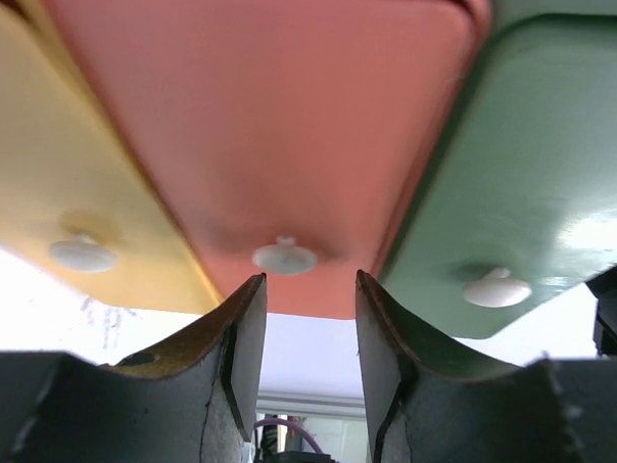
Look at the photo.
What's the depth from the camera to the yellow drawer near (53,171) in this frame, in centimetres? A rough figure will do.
About 10 centimetres.
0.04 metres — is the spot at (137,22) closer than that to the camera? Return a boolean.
False
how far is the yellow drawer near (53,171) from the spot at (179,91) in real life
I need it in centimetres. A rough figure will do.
About 5 centimetres.
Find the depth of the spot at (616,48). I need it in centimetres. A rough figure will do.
About 6 centimetres.
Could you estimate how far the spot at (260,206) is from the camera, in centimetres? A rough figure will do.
About 12 centimetres.
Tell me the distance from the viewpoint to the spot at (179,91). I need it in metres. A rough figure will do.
About 0.08 metres.
